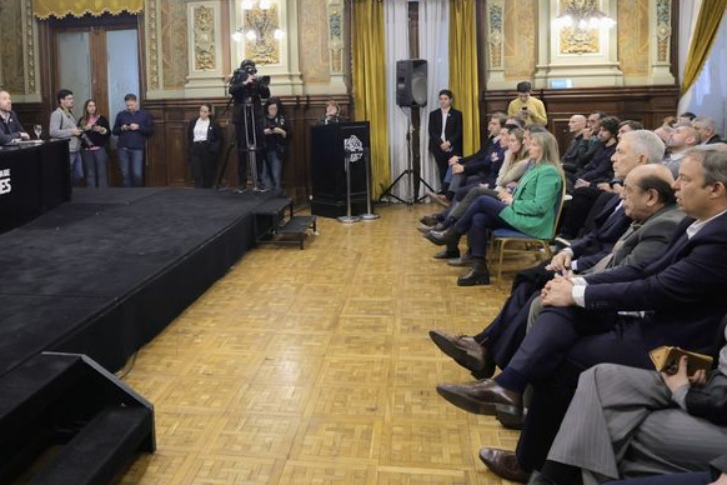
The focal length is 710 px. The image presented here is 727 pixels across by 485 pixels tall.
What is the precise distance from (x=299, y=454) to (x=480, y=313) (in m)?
1.94

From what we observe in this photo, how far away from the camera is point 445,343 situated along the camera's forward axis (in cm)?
331

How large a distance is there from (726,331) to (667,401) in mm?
263

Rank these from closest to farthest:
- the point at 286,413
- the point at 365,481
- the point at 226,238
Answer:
the point at 365,481 → the point at 286,413 → the point at 226,238

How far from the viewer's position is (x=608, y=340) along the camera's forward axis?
2.48m

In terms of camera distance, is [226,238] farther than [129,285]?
Yes

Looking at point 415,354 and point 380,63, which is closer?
point 415,354

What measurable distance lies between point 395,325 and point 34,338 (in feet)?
6.60

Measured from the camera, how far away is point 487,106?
849cm

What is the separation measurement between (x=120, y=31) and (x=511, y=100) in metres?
5.19

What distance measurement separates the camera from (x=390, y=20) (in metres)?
8.65

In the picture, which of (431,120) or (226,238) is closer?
(226,238)

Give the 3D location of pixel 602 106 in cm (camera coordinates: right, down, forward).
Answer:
(271, -158, 819)

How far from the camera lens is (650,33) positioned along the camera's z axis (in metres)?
8.10

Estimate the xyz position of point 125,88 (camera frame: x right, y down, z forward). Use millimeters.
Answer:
(-3227, -2094, 9232)

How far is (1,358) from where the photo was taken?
2574 mm

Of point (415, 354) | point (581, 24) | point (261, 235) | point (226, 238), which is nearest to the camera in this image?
point (415, 354)

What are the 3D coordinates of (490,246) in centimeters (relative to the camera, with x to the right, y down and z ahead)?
(104, 1, 604)

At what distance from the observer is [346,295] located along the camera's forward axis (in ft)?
15.5

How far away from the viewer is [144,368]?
3.48 m

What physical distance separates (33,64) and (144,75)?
1.61 meters

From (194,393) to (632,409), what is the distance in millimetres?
1905

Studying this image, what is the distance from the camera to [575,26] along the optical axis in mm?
8066
